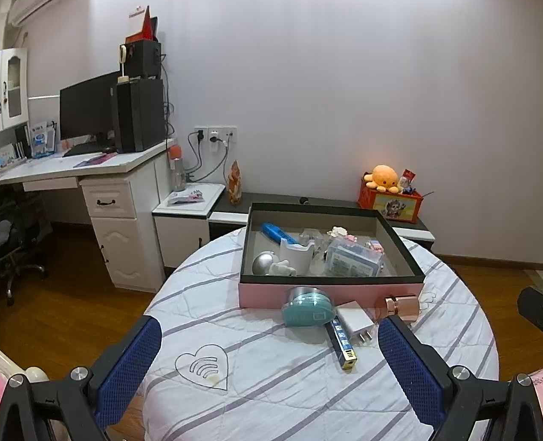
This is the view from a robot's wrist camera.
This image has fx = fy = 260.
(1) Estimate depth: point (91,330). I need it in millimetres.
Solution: Approximately 1004 millimetres.
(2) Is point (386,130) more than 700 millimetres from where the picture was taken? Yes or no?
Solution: yes
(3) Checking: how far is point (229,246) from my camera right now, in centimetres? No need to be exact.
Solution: It's 49 centimetres away.
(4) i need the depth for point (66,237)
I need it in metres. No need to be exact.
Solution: The depth is 1.71 metres.
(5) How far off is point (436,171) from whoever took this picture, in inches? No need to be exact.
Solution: 55 inches.
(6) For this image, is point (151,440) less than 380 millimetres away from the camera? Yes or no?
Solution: yes
